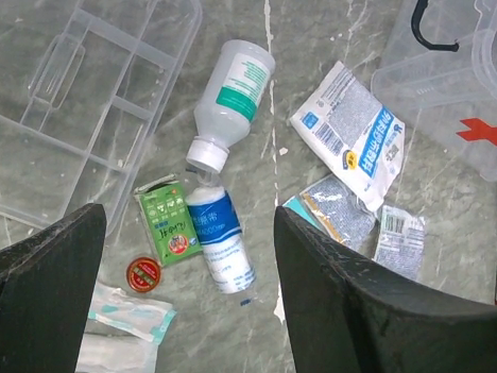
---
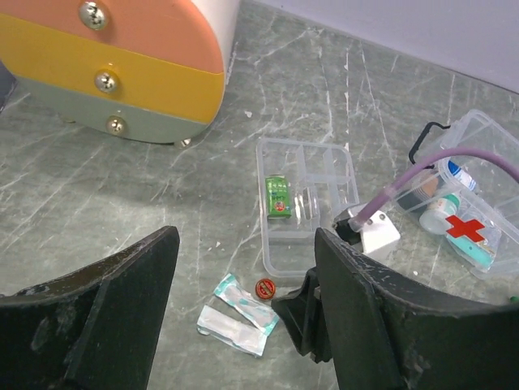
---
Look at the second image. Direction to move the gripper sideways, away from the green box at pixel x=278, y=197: left.
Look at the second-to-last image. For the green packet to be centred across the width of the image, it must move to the right.
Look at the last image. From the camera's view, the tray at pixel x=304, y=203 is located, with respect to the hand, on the right.
